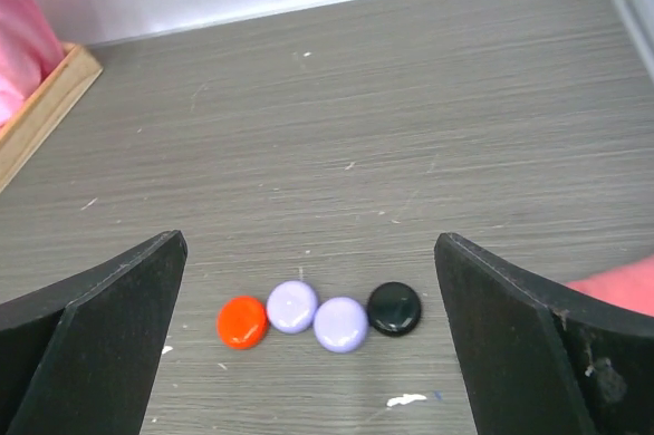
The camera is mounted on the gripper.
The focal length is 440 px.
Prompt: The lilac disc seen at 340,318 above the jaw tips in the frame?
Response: no

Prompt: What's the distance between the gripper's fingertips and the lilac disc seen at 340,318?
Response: 26.2 centimeters

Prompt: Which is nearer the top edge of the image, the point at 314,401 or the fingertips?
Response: the fingertips

